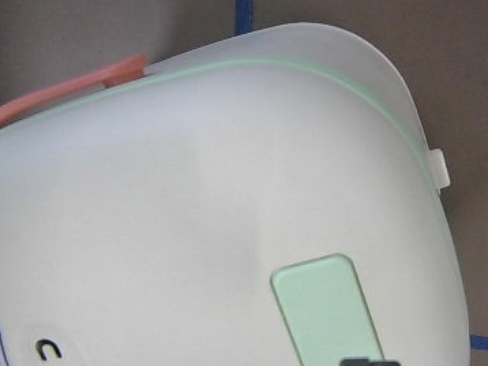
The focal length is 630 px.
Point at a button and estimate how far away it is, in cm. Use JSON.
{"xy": [326, 322], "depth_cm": 19.1}
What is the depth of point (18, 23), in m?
0.365
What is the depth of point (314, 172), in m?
0.179
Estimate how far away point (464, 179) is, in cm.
36.3
